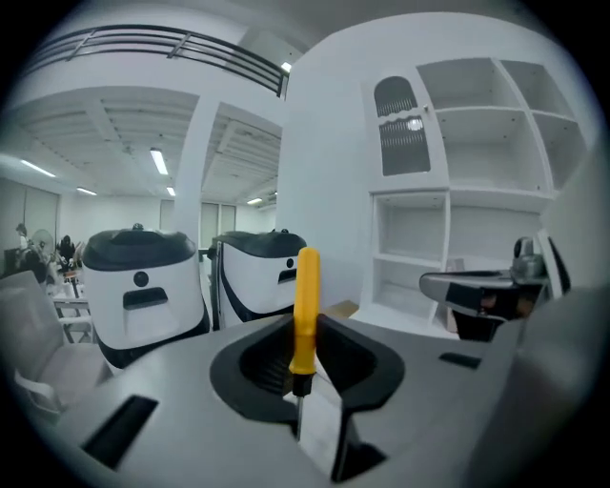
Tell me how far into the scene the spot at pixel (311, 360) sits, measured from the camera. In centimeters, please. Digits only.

9.5

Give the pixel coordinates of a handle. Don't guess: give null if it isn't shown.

(305, 310)

